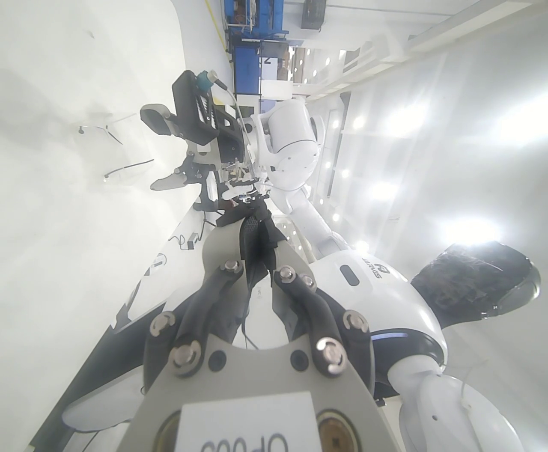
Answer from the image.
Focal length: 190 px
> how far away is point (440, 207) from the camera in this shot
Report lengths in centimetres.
383.5cm
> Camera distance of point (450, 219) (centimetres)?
370.8cm
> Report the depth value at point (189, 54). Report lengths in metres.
2.458m
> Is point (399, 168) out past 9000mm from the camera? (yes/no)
no
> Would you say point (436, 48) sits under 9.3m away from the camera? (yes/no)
yes
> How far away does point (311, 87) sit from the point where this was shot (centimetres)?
580.6cm
